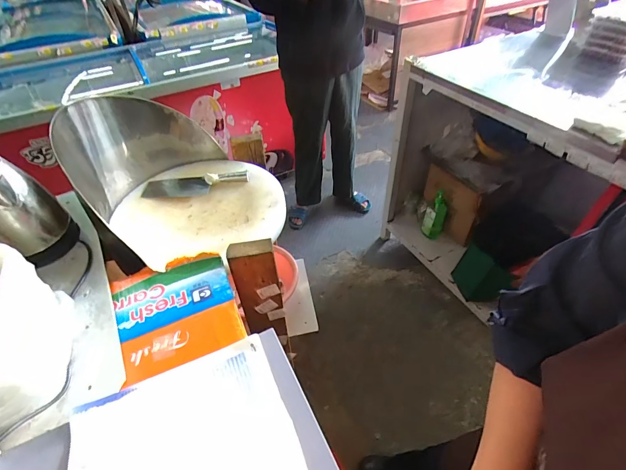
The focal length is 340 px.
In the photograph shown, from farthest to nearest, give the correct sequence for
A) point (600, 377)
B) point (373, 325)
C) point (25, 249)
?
point (373, 325), point (25, 249), point (600, 377)

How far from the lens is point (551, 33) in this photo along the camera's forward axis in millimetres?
1456

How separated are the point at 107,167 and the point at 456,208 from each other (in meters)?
1.460

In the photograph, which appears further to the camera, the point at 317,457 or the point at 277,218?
the point at 277,218

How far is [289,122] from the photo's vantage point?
202.1cm

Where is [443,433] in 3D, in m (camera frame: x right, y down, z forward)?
(0.463, 0.699, 1.194)

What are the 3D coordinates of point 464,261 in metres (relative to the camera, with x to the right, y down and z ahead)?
(0.653, 0.116, 1.462)

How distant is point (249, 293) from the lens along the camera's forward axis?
83.3cm

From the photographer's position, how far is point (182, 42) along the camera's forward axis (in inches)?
86.48

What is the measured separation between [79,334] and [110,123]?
1.769 feet

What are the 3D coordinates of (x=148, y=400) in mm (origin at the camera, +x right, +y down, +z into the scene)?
(-254, 254, 521)

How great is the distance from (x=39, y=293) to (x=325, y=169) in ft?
6.817

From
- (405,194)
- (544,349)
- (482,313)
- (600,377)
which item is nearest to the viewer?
(600,377)

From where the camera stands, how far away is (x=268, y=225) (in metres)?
0.913

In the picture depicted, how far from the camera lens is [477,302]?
1.418 metres

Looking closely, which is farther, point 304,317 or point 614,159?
point 304,317

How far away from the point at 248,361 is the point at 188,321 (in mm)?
175

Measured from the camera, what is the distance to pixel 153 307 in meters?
0.683

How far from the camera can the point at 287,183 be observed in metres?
2.355

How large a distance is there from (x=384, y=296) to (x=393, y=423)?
23.12 inches

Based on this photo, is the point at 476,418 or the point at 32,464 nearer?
the point at 32,464

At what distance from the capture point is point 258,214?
0.932m

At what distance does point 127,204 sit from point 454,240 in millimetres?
1437
